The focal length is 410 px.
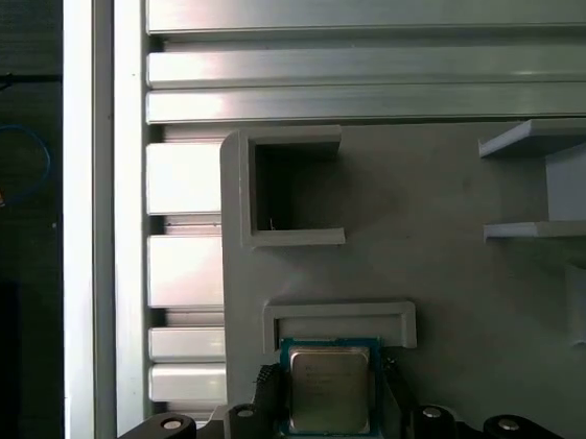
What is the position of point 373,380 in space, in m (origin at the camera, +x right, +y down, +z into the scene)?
(0.029, 0.059, 0.149)

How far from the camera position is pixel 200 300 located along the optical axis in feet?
0.59

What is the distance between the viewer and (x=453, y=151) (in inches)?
6.65

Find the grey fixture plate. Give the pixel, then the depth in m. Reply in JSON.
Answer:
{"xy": [463, 288], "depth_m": 0.167}

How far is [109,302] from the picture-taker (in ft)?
0.60

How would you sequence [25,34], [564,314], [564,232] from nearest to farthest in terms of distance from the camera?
1. [564,232]
2. [564,314]
3. [25,34]

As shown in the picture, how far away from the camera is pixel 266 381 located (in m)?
0.14

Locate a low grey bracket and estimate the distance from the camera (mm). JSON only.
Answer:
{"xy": [337, 317], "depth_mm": 160}

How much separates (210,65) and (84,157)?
68 millimetres

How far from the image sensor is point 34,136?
1.07 meters

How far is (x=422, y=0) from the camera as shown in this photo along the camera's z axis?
177 mm

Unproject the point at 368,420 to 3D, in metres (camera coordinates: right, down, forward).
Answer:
(0.027, 0.074, 0.149)

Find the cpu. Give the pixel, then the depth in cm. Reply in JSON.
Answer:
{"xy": [327, 389], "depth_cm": 14.8}

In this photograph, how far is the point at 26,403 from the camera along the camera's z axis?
3.404 ft

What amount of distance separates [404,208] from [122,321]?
13.0 centimetres

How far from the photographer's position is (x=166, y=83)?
7.19 inches

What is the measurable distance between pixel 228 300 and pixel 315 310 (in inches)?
1.46

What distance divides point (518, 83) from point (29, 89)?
1.23 meters

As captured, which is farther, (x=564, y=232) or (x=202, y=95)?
(x=202, y=95)

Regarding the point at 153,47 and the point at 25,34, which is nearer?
the point at 153,47
